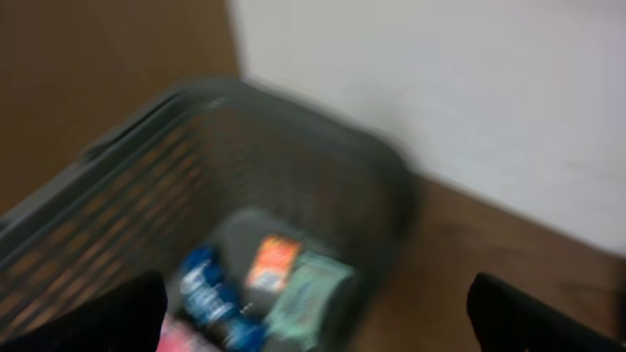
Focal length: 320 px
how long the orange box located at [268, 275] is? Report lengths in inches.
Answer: about 3.4 in
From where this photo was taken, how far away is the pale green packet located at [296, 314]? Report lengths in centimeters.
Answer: about 42.7 cm
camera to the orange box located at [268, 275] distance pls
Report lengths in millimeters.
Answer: about 466 mm
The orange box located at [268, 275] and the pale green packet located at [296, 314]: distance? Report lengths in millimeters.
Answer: about 72 mm
